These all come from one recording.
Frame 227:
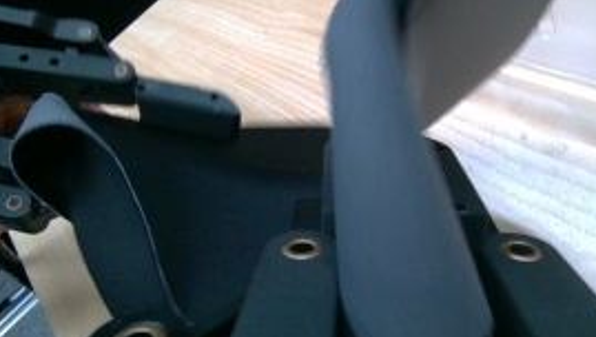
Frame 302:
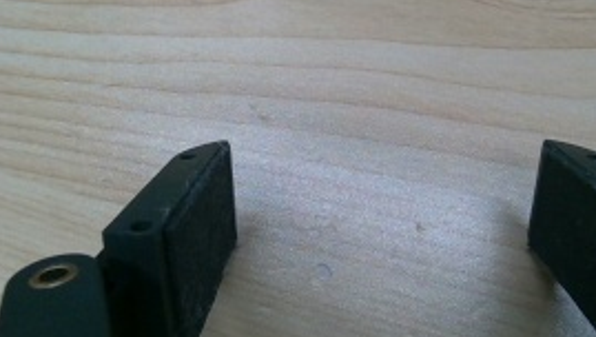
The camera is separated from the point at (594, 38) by 13.2 centimeters.
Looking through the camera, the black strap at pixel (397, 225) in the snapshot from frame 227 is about 7.0 centimeters away.
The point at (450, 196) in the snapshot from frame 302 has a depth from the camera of 11.4 centimeters.
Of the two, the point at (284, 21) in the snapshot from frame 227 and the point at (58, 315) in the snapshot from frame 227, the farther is the point at (284, 21) in the snapshot from frame 227.
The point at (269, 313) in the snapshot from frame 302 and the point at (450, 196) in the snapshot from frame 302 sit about 5.0 centimeters from each other.
